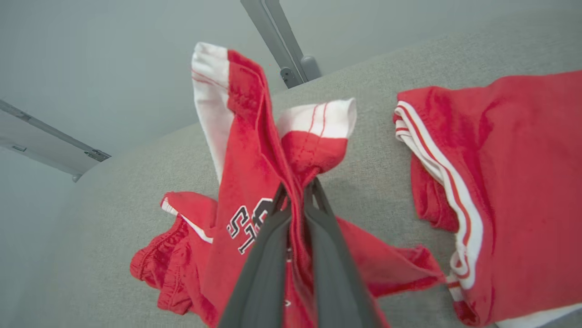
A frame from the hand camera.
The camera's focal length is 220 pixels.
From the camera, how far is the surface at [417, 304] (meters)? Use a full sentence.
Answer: The surface at [417, 304] lies at roughly 0.162 m from the camera.
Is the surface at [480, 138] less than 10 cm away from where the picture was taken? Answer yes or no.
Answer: no
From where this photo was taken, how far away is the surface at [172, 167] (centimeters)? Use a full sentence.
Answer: From where the picture was taken, the surface at [172, 167] is about 36.3 cm away.
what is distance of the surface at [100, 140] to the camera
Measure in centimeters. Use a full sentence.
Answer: Relative to the camera, the surface at [100, 140] sits at a depth of 94.3 cm.
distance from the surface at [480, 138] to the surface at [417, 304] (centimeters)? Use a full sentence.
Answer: The actual distance between the surface at [480, 138] and the surface at [417, 304] is close to 13.6 cm.
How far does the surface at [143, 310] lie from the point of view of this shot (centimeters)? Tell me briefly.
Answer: The surface at [143, 310] sits 25.1 cm from the camera.
